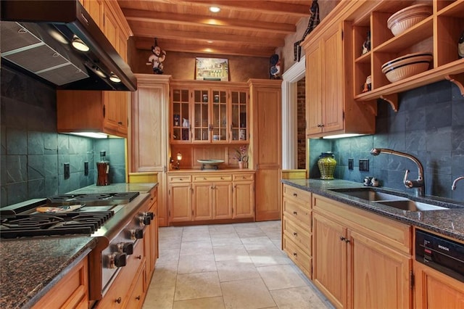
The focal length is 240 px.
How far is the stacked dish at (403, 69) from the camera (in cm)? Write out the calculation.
Edge pixels: (383, 73), (432, 56)
Actual span ≈ 33.3 cm
Apparent span = √((432 - 383)² + (73 - 56)²) = 52 px
Distance from the camera = focal length · actual span / apparent span = 240 · 33.3 / 52 = 153.7 cm
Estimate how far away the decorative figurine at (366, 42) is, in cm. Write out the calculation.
Edge pixels: (367, 31), (366, 52)
Actual span ≈ 18.0 cm
Apparent span = √((367 - 366)² + (52 - 31)²) = 21 px
Distance from the camera = focal length · actual span / apparent span = 240 · 18.0 / 21 = 205.7 cm
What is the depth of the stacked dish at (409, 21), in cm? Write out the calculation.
Edge pixels: (388, 29), (430, 4)
Actual span ≈ 31.1 cm
Apparent span = √((430 - 388)² + (29 - 4)²) = 49 px
Distance from the camera = focal length · actual span / apparent span = 240 · 31.1 / 49 = 152.3 cm
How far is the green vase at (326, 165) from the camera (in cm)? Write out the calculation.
Edge pixels: (326, 151), (326, 180)
Actual span ≈ 30.8 cm
Apparent span = 180 - 151 = 29 px
Distance from the camera = focal length · actual span / apparent span = 240 · 30.8 / 29 = 254.9 cm
